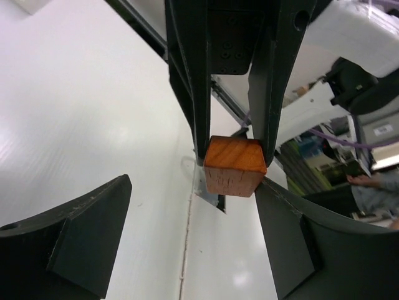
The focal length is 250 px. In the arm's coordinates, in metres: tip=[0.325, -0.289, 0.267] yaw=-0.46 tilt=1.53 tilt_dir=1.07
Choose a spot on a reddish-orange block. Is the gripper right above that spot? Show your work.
Reddish-orange block: at (234, 164)
Spot straight below the gripper: (190, 180)
Offset right in the picture ≈ -0.009 m (as if seen from straight overhead; perspective puts the point's pixel right of the landing spot)
Offset up in the picture ≈ -0.010 m (as if seen from straight overhead; perspective puts the point's pixel above the landing spot)
Picture right, in the arm's axes = (cos(yaw), sin(yaw)) = (cos(-0.46), sin(-0.46)) = (0.896, -0.444)
Picture up, in the arm's axes = (-sin(yaw), cos(yaw)) = (0.444, 0.896)
Move = offset right * picture right + offset up * picture up = -0.009 * (0.896, -0.444) + (-0.010) * (0.444, 0.896) = (-0.013, -0.005) m
New position = tip + move = (0.325, -0.289) + (-0.013, -0.005) = (0.312, -0.294) m
Distance to move = sqrt((-0.013)^2 + (-0.005)^2) = 0.014 m
Lined up (within 0.02 m)? 0.014 < 0.02, so yes
